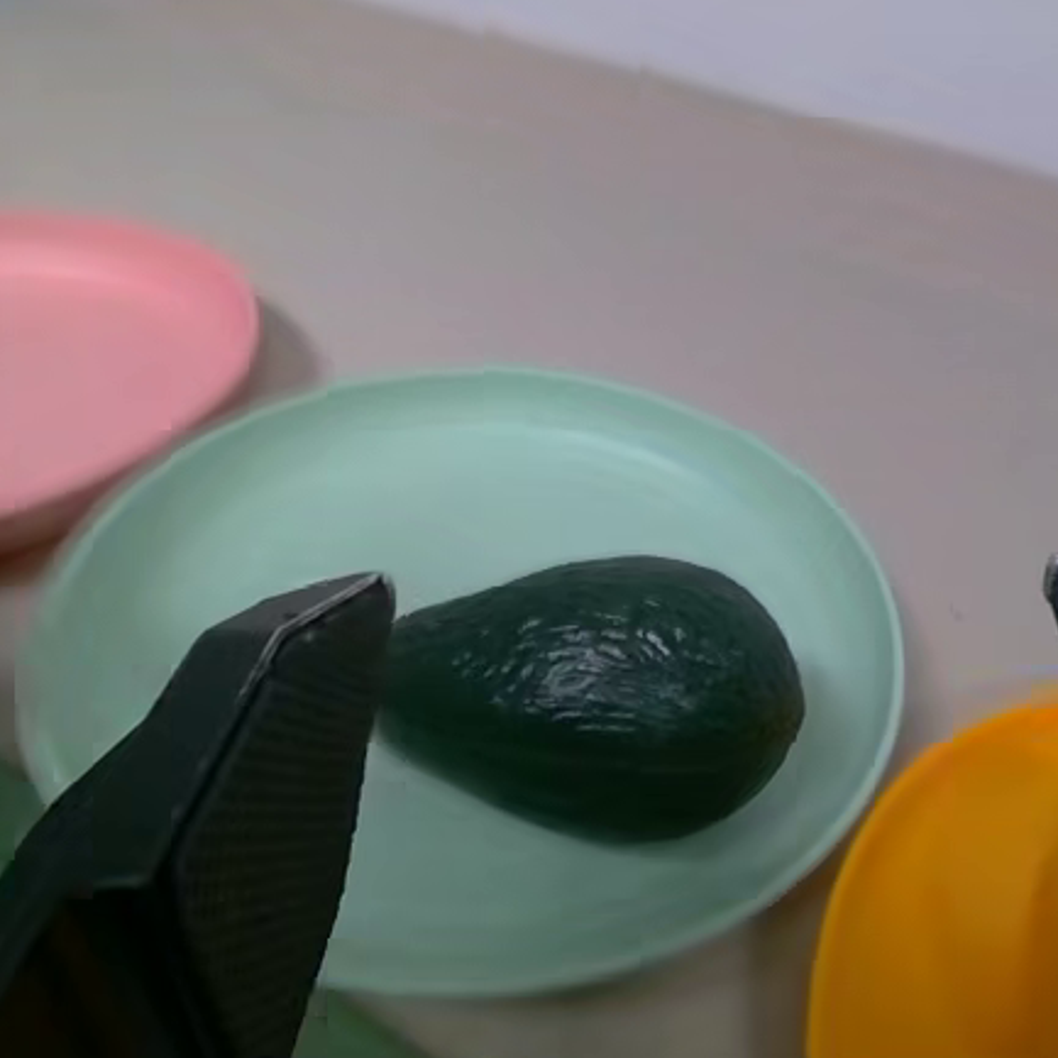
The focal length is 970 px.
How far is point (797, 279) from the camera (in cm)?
41.1
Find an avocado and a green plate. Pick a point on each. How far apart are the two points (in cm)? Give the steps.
Avocado: at (599, 692), depth ≈ 17.6 cm
Green plate: at (470, 485), depth ≈ 27.2 cm
Difference in the image plane ≈ 5.9 cm
Depth difference = 27.2 - 17.6 = 9.6 cm
Total distance = sqrt(difference in the image plane^2 + depth difference^2) = sqrt(5.9^2 + 9.6^2) = 11.3 cm
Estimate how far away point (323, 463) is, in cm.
27.2
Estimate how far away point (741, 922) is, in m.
0.170
